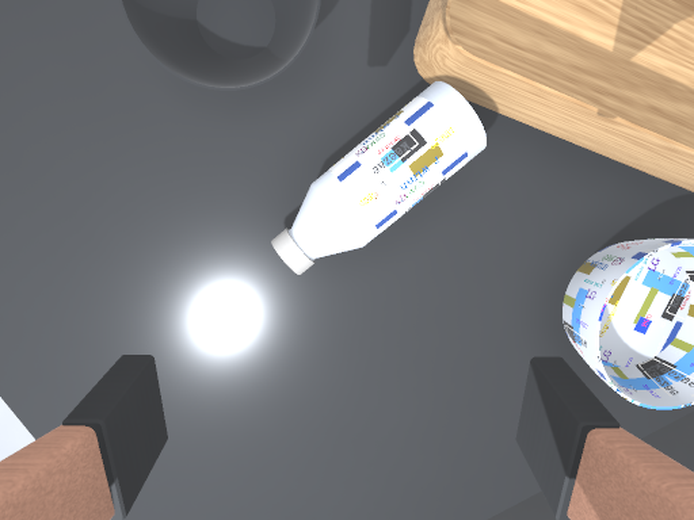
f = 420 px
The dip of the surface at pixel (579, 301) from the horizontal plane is 79 deg.
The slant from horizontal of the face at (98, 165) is 0 deg.
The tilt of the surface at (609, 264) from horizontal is 81 deg.
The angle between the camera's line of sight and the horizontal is 78 deg.
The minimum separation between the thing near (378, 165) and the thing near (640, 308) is 123 millimetres.
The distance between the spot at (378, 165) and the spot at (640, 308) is 250 millimetres.
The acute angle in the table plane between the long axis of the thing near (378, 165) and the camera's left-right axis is 39 deg.
